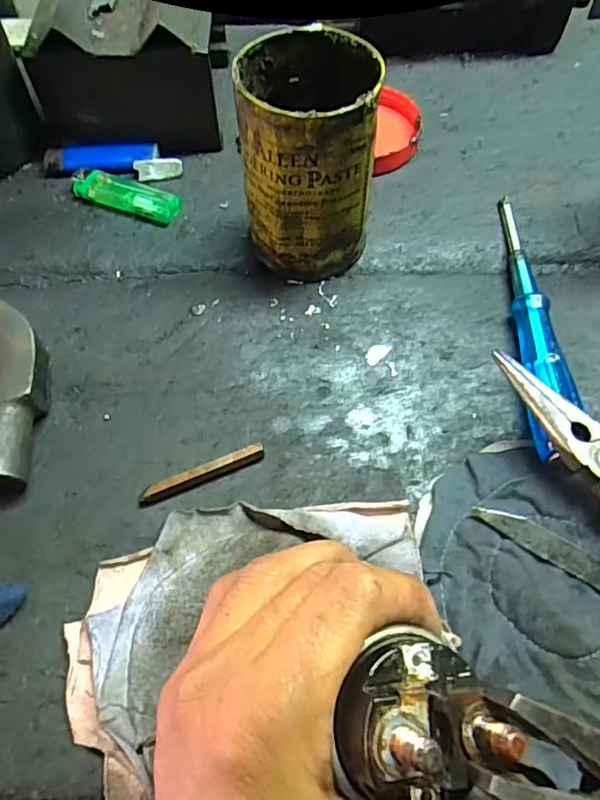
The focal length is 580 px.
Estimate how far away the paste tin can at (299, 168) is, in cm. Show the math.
Edge pixels: (312, 24), (312, 280)
Real size across the view ~ 14.8 cm
Size in the image = 280 - 24 = 256 px
Depth = focal length * real size / size in the image = 580 * 14.8 / 256 = 33.5 cm
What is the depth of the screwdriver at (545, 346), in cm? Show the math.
Edge pixels: (507, 198), (552, 459)
Real size across the view ~ 15.5 cm
Size in the image = sqrt((552 - 507)**2 + (459 - 198)**2) = 265 px
Depth = focal length * real size / size in the image = 580 * 15.5 / 265 = 33.9 cm
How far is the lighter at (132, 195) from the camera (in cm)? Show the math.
Edge pixels: (73, 180), (178, 214)
Real size across the view ~ 7.6 cm
Size in the image = sqrt((178 - 73)**2 + (214 - 180)**2) = 110 px
Depth = focal length * real size / size in the image = 580 * 7.6 / 110 = 40.1 cm
